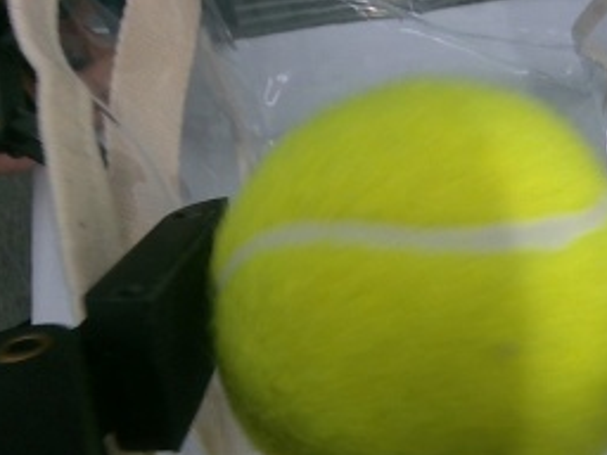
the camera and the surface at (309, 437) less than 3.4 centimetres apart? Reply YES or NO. NO
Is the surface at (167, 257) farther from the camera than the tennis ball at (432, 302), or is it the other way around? The surface at (167, 257) is the more distant one.
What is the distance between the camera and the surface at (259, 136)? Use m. Approximately 0.334 metres.
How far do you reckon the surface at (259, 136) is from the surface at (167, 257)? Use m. Looks like 0.258 metres.
